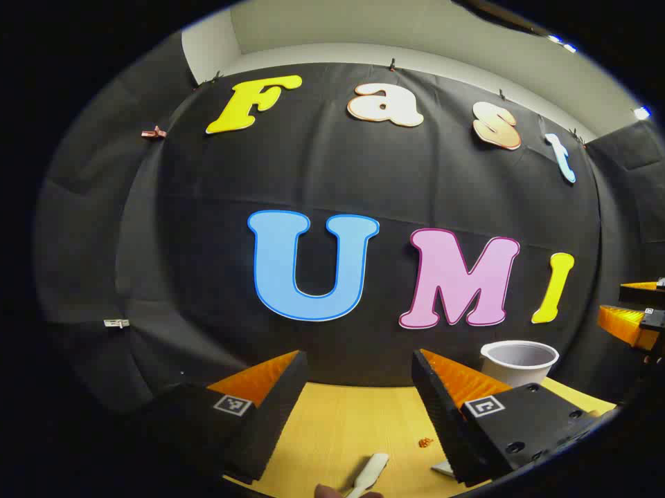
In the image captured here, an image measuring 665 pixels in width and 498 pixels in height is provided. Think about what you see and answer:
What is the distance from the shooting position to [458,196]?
0.502 meters

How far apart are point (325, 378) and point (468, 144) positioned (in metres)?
0.907

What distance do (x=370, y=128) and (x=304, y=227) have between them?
36.5cm

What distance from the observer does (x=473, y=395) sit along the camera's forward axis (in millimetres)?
64

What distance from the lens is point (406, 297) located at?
516 mm

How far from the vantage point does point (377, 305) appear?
0.522 meters

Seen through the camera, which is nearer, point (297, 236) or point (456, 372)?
point (456, 372)

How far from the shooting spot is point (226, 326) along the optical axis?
0.543 meters

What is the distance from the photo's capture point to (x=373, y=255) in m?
0.519

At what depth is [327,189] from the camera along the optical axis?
20.61 inches

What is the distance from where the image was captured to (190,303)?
0.540 meters

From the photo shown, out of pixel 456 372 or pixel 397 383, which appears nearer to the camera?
pixel 456 372

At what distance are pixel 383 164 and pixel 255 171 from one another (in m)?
0.335

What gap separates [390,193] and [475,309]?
42.9cm

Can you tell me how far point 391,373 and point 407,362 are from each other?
0.197ft

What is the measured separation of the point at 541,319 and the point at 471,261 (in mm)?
428

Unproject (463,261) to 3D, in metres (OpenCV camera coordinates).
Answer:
(0.336, 0.034, 0.497)

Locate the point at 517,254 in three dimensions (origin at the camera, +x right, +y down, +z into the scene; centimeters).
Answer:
(53.6, 1.6, 48.4)

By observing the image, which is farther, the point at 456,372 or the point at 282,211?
the point at 282,211

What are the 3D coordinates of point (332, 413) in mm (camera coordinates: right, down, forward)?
(-18, 488, 427)

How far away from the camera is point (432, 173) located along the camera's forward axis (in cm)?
51.0
